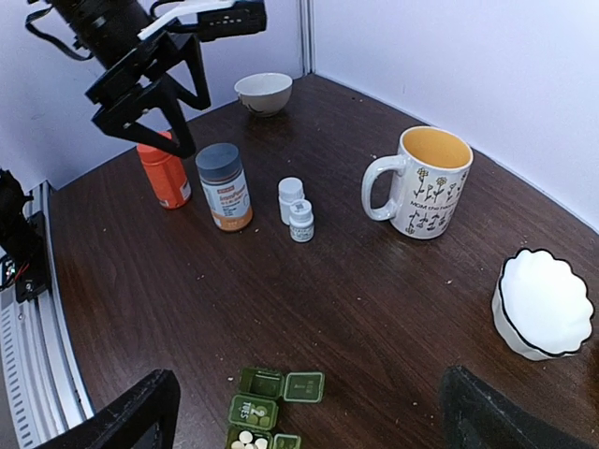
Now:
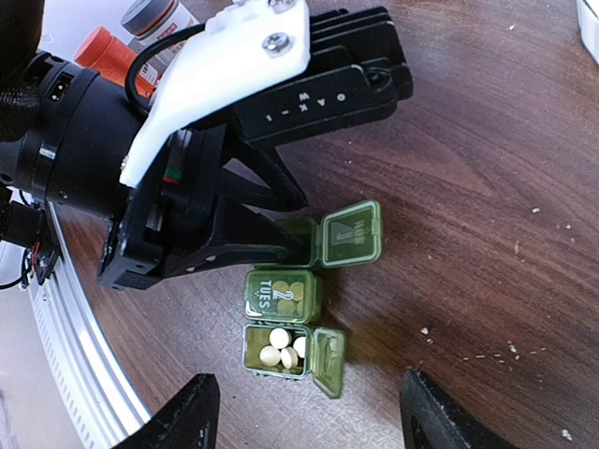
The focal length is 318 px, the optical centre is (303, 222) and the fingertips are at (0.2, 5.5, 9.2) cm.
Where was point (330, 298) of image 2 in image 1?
[281, 420]
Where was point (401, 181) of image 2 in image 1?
[343, 366]
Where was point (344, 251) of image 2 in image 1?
[298, 394]
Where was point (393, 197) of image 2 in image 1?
[335, 374]
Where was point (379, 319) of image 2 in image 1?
[307, 439]
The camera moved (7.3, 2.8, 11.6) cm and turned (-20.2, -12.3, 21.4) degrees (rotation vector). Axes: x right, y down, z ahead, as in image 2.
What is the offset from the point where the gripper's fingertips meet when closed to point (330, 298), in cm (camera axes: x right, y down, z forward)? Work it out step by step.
In image 1: (281, 420)
Lens distortion: too large to triangulate
Estimated depth ≈ 17.7 cm
Right of the camera ≈ 1.5 cm
Down from the camera ≈ 4.4 cm
Offset = (right, down, depth) - fingertips = (1.5, 4.4, 17.7) - (0.2, 5.5, 9.2) = (1.3, -1.1, 8.5) cm
Between the fingers? no
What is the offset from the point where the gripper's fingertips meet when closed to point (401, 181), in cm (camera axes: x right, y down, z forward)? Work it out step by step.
In image 1: (343, 366)
Lens distortion: too large to triangulate
Estimated depth ≈ 18.1 cm
Right of the camera ≈ 5.8 cm
Down from the camera ≈ -2.4 cm
Offset = (right, down, depth) - fingertips = (5.8, -2.4, 18.1) - (0.2, 5.5, 9.2) = (5.6, -7.9, 8.9) cm
Between the fingers? no
